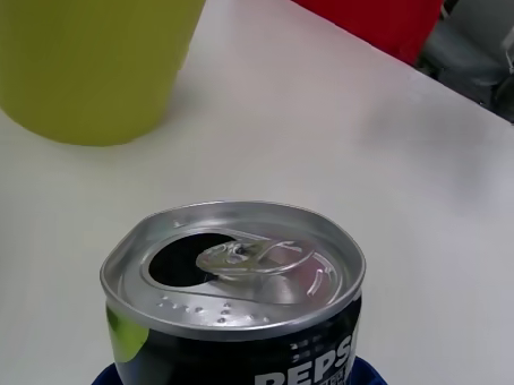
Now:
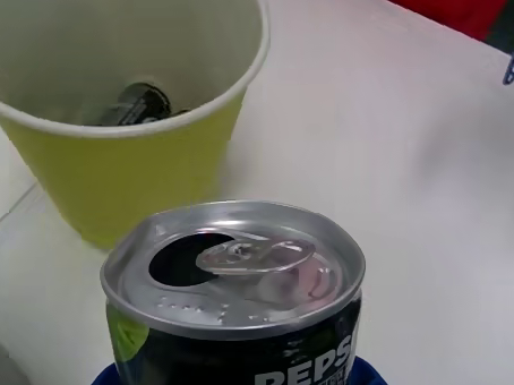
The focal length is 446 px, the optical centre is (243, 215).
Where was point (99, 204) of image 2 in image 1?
[58, 2]
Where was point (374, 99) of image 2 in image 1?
[324, 79]
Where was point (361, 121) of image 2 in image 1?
[314, 92]
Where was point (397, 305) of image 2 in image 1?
[358, 235]
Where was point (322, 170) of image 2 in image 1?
[278, 117]
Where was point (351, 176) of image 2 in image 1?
[306, 127]
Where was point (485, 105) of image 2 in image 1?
[420, 105]
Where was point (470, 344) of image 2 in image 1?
[432, 279]
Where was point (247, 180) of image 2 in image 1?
[203, 109]
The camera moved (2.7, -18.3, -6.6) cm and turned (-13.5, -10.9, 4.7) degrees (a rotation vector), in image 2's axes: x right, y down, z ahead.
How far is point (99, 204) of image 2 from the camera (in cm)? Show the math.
In image 1: (58, 2)
Lens distortion: small
Corrected for the turn = (58, 2) rotated by (13.5, 10.9, -4.7) degrees = (110, -111)
Shift in y = -111 − 204 = -315 px
Pixels from centre = -111 − 215 = -326 px
Depth = (focal length × move down − pixels from centre × move ahead) / shift = (446 × (-18.3) − (-326) × (-6.6)) / (-315) = (-8161.8 − 2151.6) / (-315) = -10313.4 / (-315) = 32.7 cm
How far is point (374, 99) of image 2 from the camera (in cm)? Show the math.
In image 1: (324, 79)
Lens distortion: small
Corrected for the turn = (324, 79) rotated by (13.5, 10.9, -4.7) degrees = (413, -71)
Shift in y = -71 − 99 = -170 px
Pixels from centre = -71 − 215 = -286 px
Depth = (focal length × move down − pixels from centre × move ahead) / shift = (446 × (-18.3) − (-286) × (-6.6)) / (-170) = (-8161.8 − 1887.6) / (-170) = -10049.4 / (-170) = 59.1 cm
